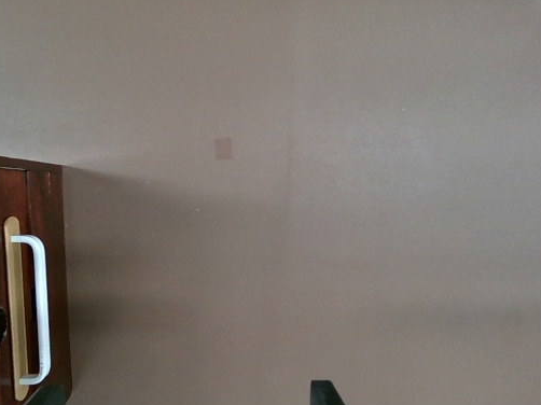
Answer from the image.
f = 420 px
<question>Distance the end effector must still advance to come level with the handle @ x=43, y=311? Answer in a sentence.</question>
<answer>The gripper's remaining advance to be level with the handle @ x=43, y=311 is 29 cm.</answer>
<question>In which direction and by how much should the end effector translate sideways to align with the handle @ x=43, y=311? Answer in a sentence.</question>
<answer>To line the gripper up with the handle @ x=43, y=311, it needs to move 18 cm to the left.</answer>
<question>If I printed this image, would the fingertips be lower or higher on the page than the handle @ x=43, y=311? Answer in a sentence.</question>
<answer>In the image, the fingertips appear lower than the handle @ x=43, y=311.</answer>
